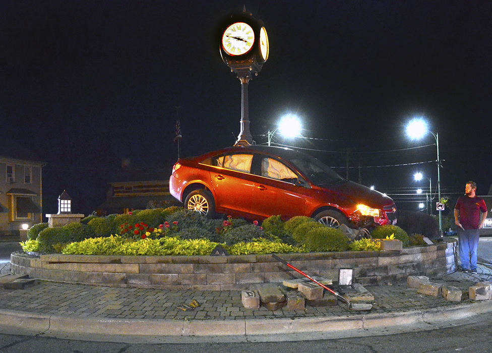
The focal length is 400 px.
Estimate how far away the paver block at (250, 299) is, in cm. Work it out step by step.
Edges: (250, 290), (250, 309)
Real span ≈ 27.8 cm
Span in pixels = 309 - 290 = 19 px
Depth = focal length * real span / span in pixels = 400 * 27.8 / 19 = 585.3 cm
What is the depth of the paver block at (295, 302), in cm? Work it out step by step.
Edges: (295, 291), (295, 310)
Real span ≈ 27.6 cm
Span in pixels = 310 - 291 = 19 px
Depth = focal length * real span / span in pixels = 400 * 27.6 / 19 = 581.1 cm
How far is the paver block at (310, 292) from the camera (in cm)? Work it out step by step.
Edges: (297, 290), (323, 290)
Real span ≈ 38.9 cm
Span in pixels = 323 - 297 = 26 px
Depth = focal length * real span / span in pixels = 400 * 38.9 / 26 = 598.5 cm
